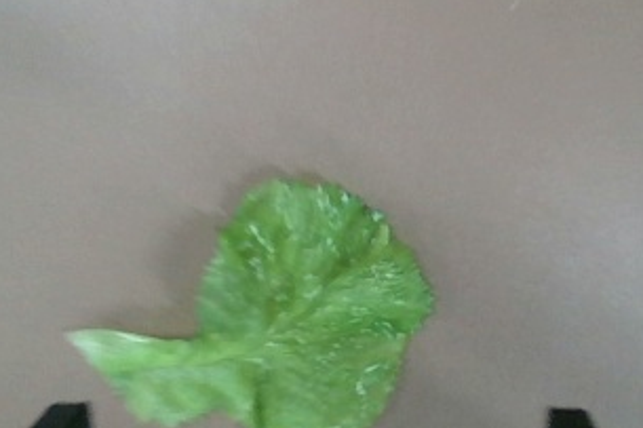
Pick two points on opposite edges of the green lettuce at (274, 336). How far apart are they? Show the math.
Actual size ≈ 14.4 cm
Opposite edges: (165, 424), (397, 239)
Size in pixels = sqrt((397 - 165)^2 + (424 - 239)^2) = 297 px
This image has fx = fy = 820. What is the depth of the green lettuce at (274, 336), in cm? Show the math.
Distance from the camera = focal length * actual size / size in pixels = 820 * 14.4 / 297 = 39.8 cm
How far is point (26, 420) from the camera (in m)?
0.391
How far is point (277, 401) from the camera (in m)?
0.396
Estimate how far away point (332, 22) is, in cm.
38.9
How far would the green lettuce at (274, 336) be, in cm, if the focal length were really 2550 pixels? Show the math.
Distance from the camera = focal length * actual size / size in pixels = 2550 * 14.4 / 297 = 123.6 cm
